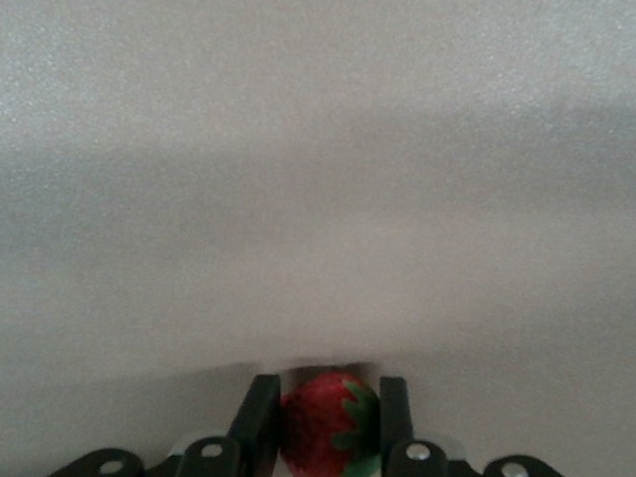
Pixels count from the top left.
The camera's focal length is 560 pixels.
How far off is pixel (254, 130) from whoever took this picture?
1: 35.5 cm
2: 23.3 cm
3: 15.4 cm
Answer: 3
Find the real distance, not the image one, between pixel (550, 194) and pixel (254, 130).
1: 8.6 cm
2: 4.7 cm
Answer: 1
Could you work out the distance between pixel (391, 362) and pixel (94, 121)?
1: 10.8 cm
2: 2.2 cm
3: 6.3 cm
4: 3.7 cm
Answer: 1
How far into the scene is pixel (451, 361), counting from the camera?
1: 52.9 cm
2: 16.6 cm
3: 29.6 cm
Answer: 2
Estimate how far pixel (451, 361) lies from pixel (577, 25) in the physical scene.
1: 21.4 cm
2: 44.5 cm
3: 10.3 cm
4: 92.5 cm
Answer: 3
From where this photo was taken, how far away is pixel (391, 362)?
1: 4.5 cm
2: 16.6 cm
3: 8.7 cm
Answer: 2
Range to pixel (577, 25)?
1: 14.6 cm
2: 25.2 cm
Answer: 1
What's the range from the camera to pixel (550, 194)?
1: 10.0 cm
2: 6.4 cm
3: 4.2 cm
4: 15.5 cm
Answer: 4
